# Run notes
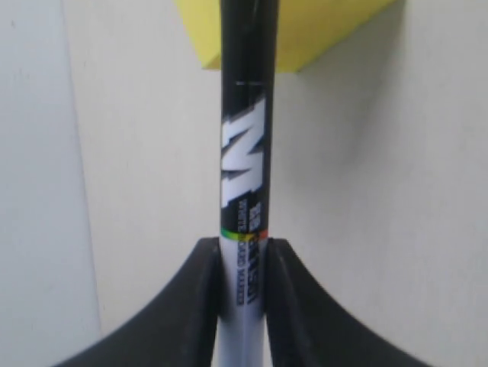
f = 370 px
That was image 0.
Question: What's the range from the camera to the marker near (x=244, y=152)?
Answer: About 4in

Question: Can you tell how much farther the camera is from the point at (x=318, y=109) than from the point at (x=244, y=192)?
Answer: About 3in

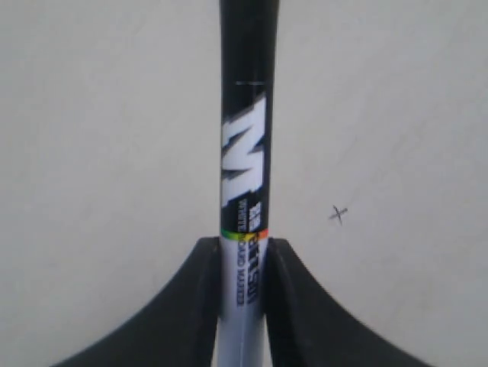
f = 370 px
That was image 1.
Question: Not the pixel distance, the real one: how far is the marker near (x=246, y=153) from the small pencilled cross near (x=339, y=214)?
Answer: About 4in

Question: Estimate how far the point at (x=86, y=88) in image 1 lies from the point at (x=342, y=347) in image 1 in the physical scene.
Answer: About 9in

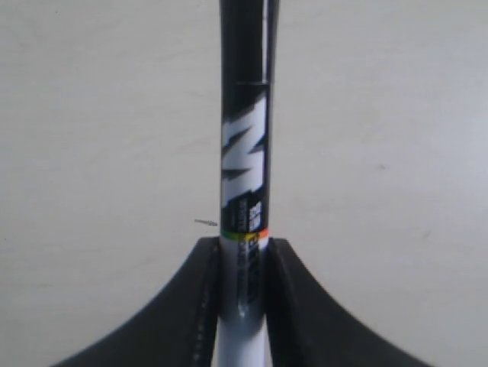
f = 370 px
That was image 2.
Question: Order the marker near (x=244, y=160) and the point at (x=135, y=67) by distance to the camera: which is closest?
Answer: The marker near (x=244, y=160)

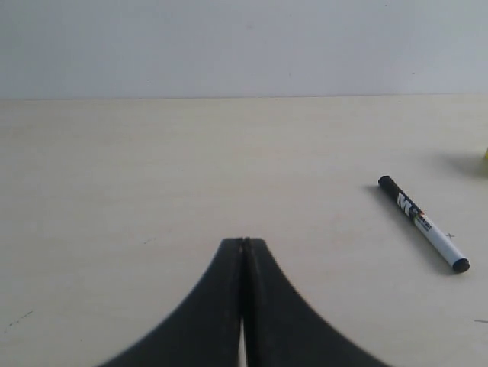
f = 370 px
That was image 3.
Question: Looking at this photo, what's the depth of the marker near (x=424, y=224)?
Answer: About 16in

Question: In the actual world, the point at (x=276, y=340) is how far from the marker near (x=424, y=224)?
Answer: About 15in

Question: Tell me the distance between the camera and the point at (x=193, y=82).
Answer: About 26in

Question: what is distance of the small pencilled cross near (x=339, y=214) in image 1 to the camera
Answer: About 7in

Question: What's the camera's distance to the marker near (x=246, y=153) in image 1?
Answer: About 4in

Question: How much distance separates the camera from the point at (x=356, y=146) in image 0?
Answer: About 7in

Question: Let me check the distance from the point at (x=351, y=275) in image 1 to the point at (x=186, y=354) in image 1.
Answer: About 5in

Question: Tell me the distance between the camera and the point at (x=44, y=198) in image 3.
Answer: About 17in

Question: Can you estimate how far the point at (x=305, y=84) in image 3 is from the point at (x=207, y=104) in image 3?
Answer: About 7in

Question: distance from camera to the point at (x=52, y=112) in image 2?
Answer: About 8in

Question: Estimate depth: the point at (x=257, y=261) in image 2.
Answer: About 4in

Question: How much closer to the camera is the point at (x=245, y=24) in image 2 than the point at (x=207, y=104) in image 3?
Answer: 23in

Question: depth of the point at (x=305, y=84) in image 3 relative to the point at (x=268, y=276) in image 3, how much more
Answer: About 24in

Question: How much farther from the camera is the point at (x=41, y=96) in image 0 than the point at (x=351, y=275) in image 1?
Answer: 5in

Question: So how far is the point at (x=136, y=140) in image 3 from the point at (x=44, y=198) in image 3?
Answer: About 6in

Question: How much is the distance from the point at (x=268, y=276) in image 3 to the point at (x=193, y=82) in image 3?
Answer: About 24in

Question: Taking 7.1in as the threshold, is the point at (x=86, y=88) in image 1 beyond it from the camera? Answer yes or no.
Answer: Yes

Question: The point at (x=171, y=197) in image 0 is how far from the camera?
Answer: About 11in

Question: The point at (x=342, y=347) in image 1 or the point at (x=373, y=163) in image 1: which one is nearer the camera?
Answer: The point at (x=342, y=347) in image 1

